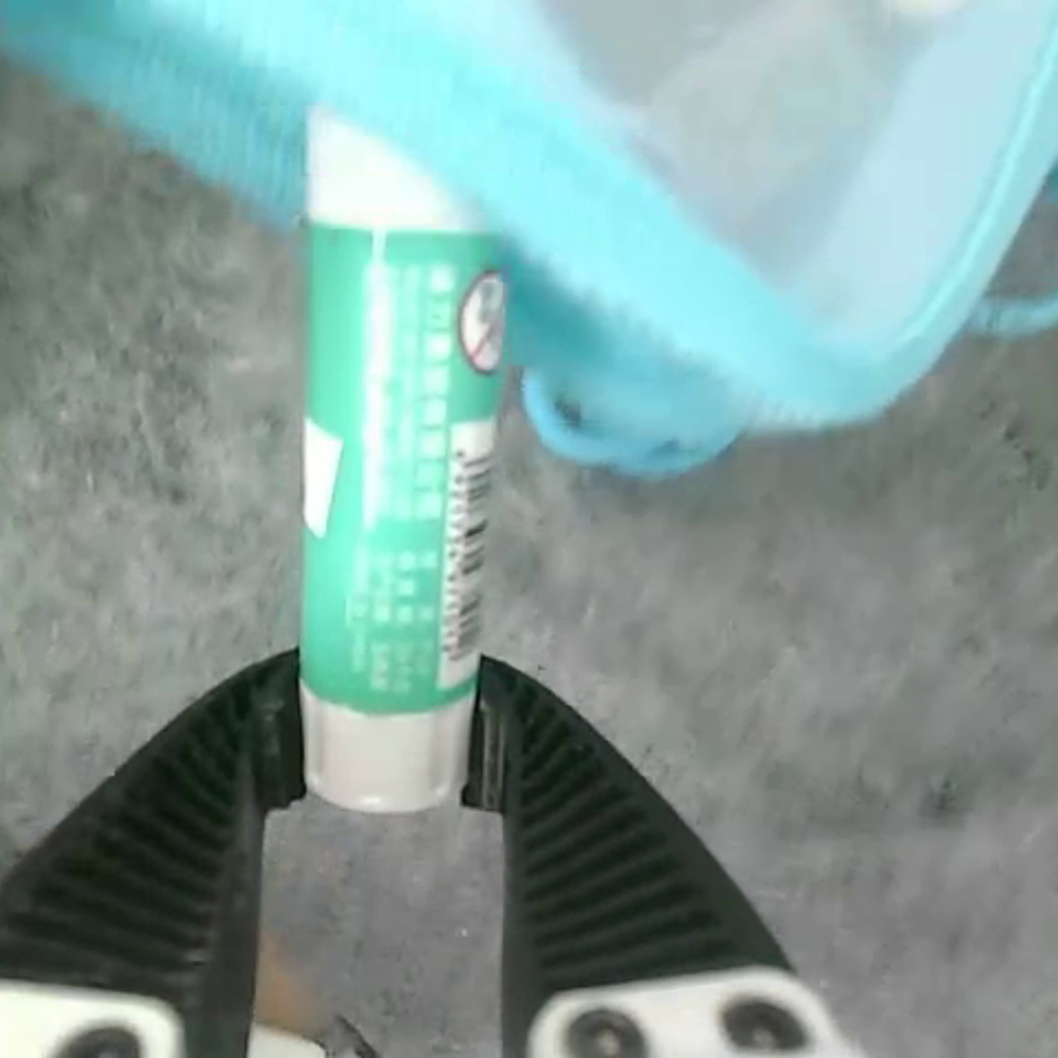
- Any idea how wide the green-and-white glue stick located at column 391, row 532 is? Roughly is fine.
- About 20 millimetres
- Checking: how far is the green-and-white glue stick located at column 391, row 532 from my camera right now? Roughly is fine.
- About 100 millimetres
